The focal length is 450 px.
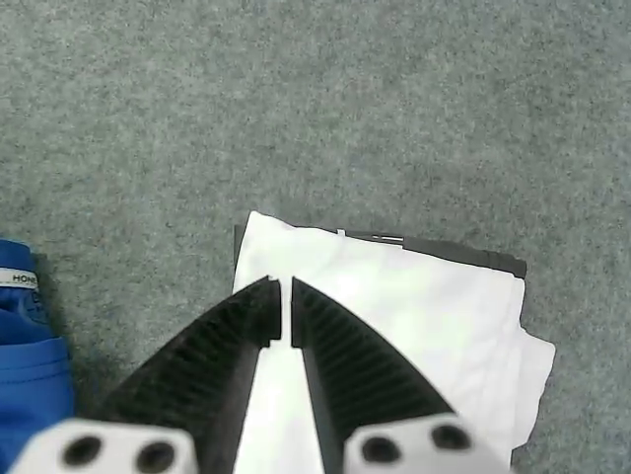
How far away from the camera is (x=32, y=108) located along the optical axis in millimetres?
261

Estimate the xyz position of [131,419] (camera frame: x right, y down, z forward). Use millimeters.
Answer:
(-32, 33, 80)

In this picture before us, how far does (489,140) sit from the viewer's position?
0.303 metres

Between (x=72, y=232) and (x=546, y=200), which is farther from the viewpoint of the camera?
(x=546, y=200)

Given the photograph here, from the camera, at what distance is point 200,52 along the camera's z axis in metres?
0.279

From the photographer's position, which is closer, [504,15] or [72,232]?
[72,232]

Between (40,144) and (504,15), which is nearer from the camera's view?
(40,144)

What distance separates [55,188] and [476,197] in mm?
260

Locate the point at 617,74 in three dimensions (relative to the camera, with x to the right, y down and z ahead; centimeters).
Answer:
(22.2, -11.4, 32.3)

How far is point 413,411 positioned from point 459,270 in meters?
0.189

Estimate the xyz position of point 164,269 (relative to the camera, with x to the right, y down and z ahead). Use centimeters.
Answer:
(-8.6, 2.2, 26.4)

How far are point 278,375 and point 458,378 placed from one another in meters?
0.104

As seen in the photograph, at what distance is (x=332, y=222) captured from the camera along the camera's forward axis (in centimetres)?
28.2

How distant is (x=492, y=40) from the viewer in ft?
1.017

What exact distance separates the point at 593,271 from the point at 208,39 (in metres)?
0.296

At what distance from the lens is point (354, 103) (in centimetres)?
29.1

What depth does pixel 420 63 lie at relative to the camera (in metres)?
0.300

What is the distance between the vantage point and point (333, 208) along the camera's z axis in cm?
28.3

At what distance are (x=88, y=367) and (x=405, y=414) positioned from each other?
0.740 feet

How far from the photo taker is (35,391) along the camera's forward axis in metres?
0.214

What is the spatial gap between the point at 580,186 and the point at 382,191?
0.142 m
